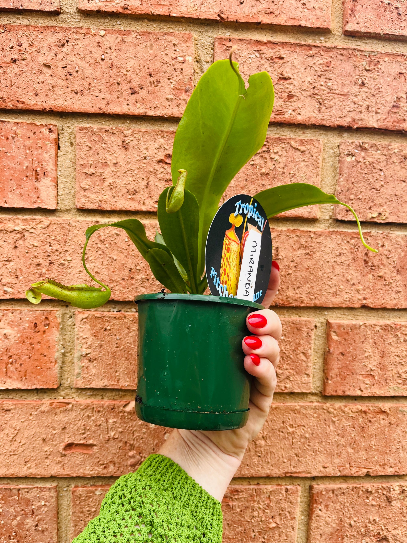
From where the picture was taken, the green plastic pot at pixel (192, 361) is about 0.377 meters away.
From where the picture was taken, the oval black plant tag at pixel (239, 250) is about 0.403 meters away.
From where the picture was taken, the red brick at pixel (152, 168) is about 0.510 meters away.
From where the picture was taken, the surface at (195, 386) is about 0.375 meters away.
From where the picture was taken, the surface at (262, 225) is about 0.413 meters away.
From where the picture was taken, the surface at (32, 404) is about 0.502 meters away.
